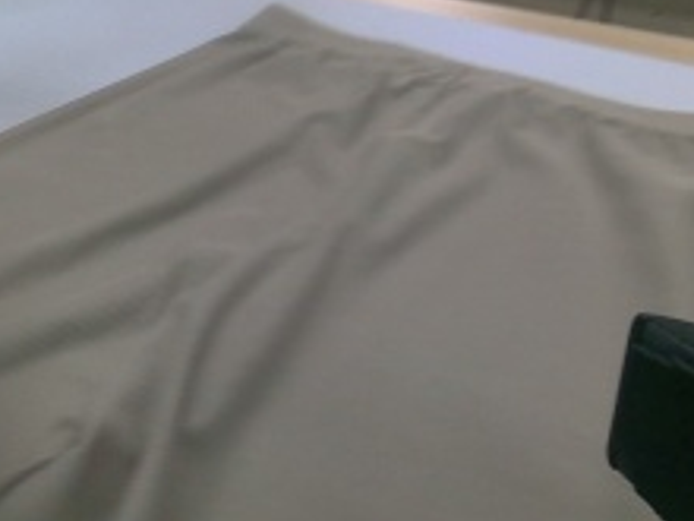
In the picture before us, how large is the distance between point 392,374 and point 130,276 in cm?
9.6

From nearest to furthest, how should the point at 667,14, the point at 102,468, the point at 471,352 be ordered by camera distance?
the point at 102,468
the point at 471,352
the point at 667,14

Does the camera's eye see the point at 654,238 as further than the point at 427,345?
Yes

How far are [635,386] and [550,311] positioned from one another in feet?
0.452

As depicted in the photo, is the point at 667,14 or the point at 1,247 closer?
the point at 1,247

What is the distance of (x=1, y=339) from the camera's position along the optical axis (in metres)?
0.202

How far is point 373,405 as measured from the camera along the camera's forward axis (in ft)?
0.635

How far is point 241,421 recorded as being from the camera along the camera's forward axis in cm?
18.4

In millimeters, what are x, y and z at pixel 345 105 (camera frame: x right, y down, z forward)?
(-2, -74, 338)

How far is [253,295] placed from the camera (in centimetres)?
22.6

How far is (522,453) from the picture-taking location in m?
0.186

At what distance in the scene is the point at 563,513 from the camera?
173 mm

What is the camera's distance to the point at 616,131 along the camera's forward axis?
32.6cm

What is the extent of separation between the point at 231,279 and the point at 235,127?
0.111 m

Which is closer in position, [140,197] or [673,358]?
[673,358]

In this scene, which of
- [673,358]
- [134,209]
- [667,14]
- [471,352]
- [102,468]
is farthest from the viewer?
[667,14]

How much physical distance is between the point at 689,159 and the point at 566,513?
0.622 feet

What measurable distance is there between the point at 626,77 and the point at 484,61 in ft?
0.229

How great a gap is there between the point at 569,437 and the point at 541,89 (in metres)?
0.217

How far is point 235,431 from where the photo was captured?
181 mm

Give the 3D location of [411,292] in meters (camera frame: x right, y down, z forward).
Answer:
(0.020, 0.011, 0.233)

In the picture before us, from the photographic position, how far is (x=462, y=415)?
0.194 metres

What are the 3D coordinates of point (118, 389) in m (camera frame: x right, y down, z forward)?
(-0.066, 0.037, 0.190)
